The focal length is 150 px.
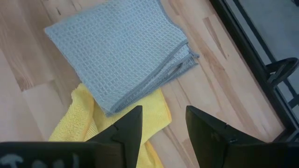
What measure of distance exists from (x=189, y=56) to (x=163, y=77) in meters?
0.072

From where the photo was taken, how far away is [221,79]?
1.011 feet

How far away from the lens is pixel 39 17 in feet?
0.788

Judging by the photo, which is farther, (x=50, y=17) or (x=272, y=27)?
(x=272, y=27)

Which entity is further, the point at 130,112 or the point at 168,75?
the point at 168,75

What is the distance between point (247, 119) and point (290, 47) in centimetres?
199.2

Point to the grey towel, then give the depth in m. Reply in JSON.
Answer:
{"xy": [121, 53], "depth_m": 0.264}

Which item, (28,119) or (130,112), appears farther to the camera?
(28,119)

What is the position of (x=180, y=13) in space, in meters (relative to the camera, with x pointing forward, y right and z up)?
(0.317, 0.062, 0.149)

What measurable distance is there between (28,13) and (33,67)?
9.2 centimetres

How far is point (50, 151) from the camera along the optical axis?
0.035 metres

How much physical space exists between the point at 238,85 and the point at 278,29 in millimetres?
1974

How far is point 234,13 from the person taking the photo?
0.334 meters

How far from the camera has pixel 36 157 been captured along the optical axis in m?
0.035

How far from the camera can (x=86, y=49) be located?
24.9 cm

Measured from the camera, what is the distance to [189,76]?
0.290 m

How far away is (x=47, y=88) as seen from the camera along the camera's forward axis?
0.222 metres

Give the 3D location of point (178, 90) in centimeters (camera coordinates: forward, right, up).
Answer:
(27.7, 5.1, -1.0)

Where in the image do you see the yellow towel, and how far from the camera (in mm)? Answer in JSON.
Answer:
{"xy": [84, 123], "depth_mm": 201}
